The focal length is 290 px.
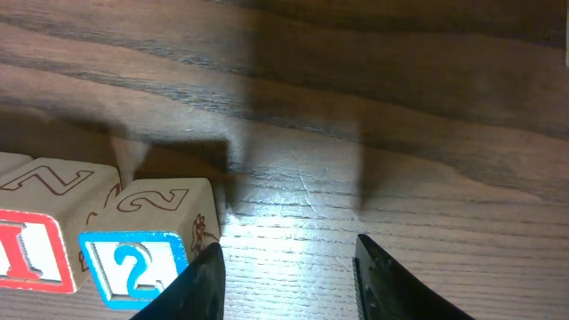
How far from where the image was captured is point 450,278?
0.385ft

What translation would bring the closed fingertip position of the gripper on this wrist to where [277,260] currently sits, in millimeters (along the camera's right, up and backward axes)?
(-1, -6, -22)

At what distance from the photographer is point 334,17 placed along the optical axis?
8.1cm

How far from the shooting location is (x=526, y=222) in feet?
0.34

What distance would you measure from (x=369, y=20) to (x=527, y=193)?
8.2 cm

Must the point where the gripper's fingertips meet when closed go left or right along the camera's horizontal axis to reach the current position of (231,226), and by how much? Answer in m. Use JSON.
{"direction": "left", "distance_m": 0.019}

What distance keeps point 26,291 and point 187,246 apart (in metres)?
0.11

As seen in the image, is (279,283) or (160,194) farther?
(279,283)

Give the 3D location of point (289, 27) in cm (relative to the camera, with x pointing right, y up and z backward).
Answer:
(0.2, 3.8, -8.2)

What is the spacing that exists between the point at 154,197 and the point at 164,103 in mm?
31

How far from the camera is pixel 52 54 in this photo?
0.09 m

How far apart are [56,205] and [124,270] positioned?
26 millimetres

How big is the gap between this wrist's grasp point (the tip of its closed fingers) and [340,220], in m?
0.03

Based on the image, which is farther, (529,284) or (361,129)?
(529,284)

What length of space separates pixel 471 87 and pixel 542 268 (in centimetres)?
8.4

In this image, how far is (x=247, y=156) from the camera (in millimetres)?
99

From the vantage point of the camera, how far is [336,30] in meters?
0.08

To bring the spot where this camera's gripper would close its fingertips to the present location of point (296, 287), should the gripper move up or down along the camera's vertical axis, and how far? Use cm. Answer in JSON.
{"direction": "down", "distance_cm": 2.0}

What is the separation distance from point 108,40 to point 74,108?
1.06 inches

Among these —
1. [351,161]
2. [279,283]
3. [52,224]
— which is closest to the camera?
[52,224]

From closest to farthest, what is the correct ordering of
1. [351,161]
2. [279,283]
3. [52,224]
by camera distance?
[52,224] < [351,161] < [279,283]

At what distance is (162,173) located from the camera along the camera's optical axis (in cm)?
10.3

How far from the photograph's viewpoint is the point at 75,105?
9.4 centimetres

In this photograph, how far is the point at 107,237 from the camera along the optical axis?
8.0 centimetres

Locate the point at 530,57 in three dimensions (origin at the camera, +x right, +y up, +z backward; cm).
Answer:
(7.2, 2.9, -8.2)

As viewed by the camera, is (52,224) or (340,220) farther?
(340,220)

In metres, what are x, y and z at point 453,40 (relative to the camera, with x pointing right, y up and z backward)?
(0.049, 0.034, -0.082)
